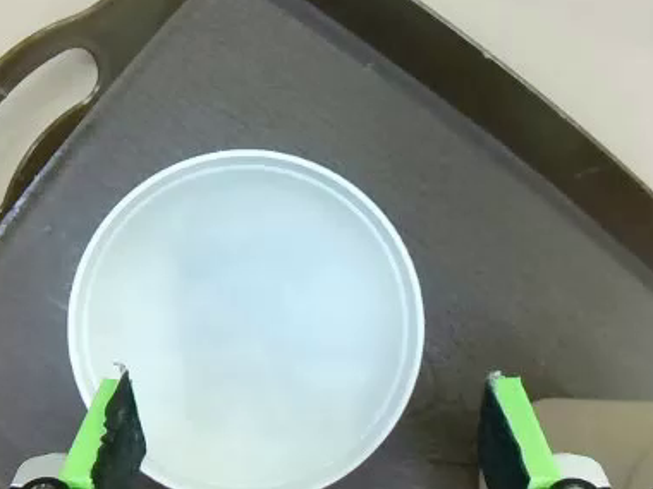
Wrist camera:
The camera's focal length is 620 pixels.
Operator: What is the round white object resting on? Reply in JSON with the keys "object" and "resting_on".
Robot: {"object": "round white object", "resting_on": "dark tray"}
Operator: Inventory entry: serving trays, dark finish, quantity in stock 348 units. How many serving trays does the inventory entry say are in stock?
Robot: The entry lists 348 units in stock.
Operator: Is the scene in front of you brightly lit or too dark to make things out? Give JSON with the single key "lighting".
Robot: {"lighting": "brightly lit"}
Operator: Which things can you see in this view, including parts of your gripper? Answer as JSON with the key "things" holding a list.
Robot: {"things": ["round white dish or lid", "dark tray with a handle", "two gripper fingers with bright green and black parts", "light-coloured surface", "tan object at the lower right edge"]}
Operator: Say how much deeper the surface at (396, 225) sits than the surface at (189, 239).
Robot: Roughly 5.3 cm
